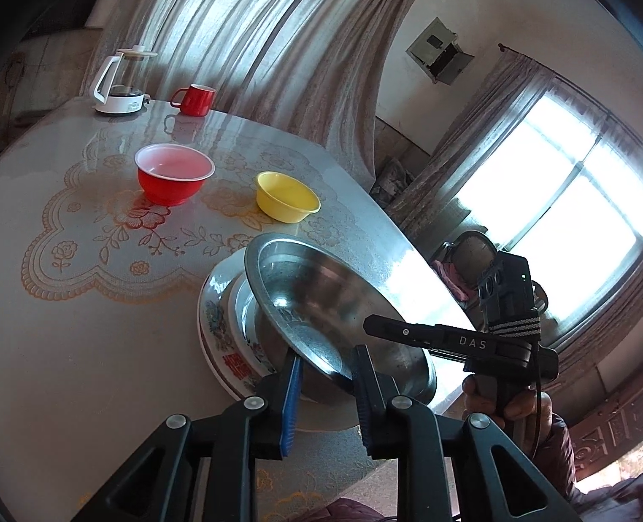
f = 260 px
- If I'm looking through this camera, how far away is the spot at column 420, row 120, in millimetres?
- ~2349 millimetres.
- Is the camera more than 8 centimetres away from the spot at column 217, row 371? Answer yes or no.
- Yes.
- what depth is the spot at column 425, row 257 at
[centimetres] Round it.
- ~240 centimetres.
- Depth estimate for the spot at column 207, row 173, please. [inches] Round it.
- ~12 inches.
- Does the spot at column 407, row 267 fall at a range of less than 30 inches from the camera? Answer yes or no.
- Yes.
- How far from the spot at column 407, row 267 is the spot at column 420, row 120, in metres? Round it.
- ~2.52 metres.
